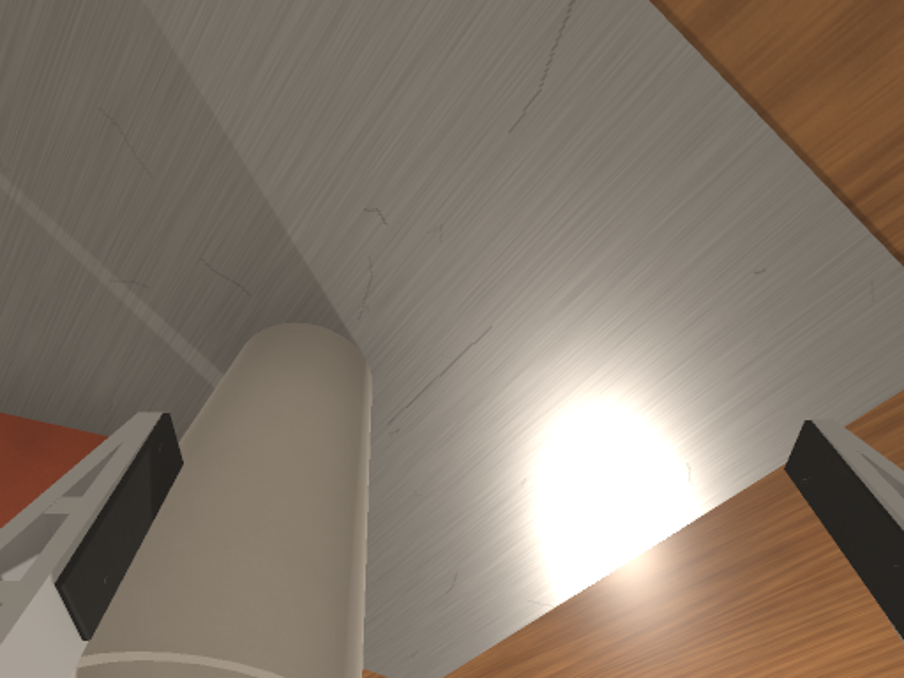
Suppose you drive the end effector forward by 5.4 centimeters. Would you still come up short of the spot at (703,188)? yes
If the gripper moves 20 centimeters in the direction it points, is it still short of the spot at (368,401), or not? no
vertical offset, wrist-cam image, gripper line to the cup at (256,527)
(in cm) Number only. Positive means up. -2.8
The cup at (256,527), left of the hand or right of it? left
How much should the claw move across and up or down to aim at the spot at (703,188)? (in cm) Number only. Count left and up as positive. -6.6, +1.9
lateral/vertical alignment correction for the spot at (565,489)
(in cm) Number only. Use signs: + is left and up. -4.2, -11.0
